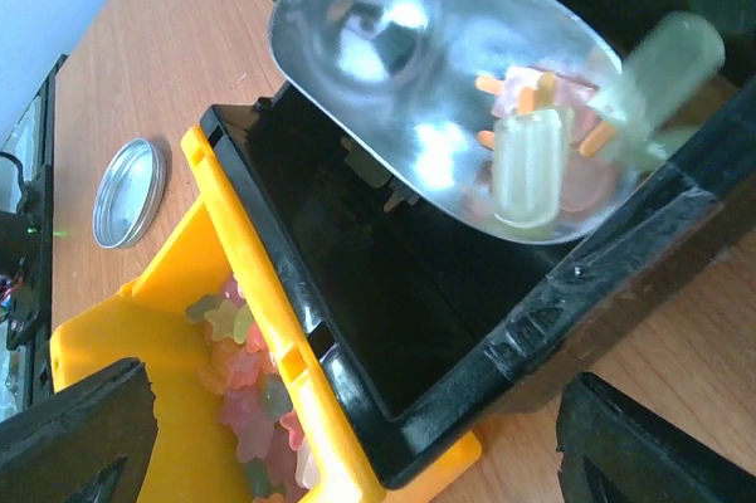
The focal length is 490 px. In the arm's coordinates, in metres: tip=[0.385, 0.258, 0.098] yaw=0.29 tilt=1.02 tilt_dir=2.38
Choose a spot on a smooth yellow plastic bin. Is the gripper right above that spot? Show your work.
Smooth yellow plastic bin: pixel (195, 475)
Spot straight below the gripper: (382, 396)
Offset right in the image ≈ -0.127 m
Offset up in the image ≈ -0.027 m
Image right, in the arm's axes = (cos(yaw), sin(yaw)) = (cos(0.29), sin(0.29)) = (0.958, 0.286)
Image up, in the arm's axes = (-sin(yaw), cos(yaw)) = (-0.286, 0.958)
Move = offset right × image right + offset up × image up = -0.127 × (0.958, 0.286) + (-0.027) × (-0.286, 0.958) = (-0.114, -0.062) m
Goal = tip + move = (0.385, 0.258) + (-0.114, -0.062) = (0.271, 0.196) m
Distance to move = √((-0.114)² + (-0.062)²) = 0.130 m
Lined up (within 0.02 m)? 0.130 ≥ 0.02, so no
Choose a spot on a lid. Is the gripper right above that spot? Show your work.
Lid: pixel (131, 189)
Spot straight below the gripper: (382, 396)
Offset right in the image ≈ -0.288 m
Offset up in the image ≈ 0.158 m
Image right, in the arm's axes = (cos(yaw), sin(yaw)) = (cos(0.29), sin(0.29)) = (0.958, 0.286)
Image up, in the arm's axes = (-sin(yaw), cos(yaw)) = (-0.286, 0.958)
Move = offset right × image right + offset up × image up = -0.288 × (0.958, 0.286) + 0.158 × (-0.286, 0.958) = (-0.321, 0.069) m
Goal = tip + move = (0.385, 0.258) + (-0.321, 0.069) = (0.064, 0.327) m
Distance to move = √((-0.321)² + 0.069²) = 0.328 m
Lined up (within 0.02 m)? 0.328 ≥ 0.02, so no
